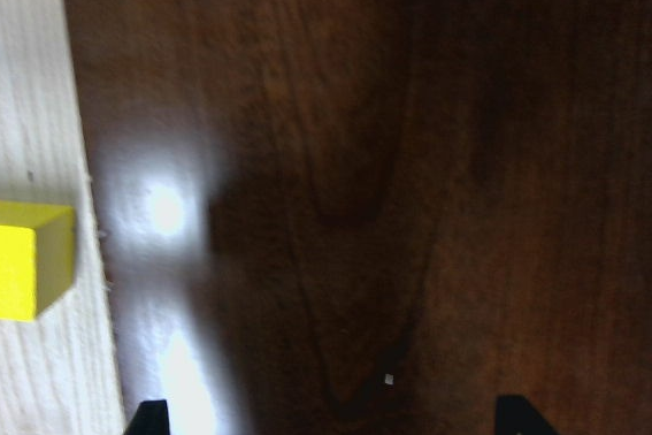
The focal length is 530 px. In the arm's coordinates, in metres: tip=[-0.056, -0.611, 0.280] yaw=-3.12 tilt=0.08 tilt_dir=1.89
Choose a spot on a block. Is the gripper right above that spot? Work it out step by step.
Block: pixel (4, 251)
Spot straight below the gripper: (312, 318)
Gap right in the image ≈ -0.151 m
Gap up in the image ≈ 0.024 m
Image right, in the arm's axes = (cos(yaw), sin(yaw)) = (cos(-3.12), sin(-3.12)) = (-1.000, -0.022)
Image up, in the arm's axes = (-sin(yaw), cos(yaw)) = (0.022, -1.000)
Move = gap right × image right + gap up × image up = -0.151 × (-1.000, -0.022) + 0.024 × (0.022, -1.000) = (0.152, -0.021) m
Target = tip + move = (-0.056, -0.611) + (0.152, -0.021) = (0.096, -0.632) m
Distance to move = √(0.152² + (-0.021)²) = 0.153 m
Lined up (within 0.02 m)? 0.153 ≥ 0.02, so no
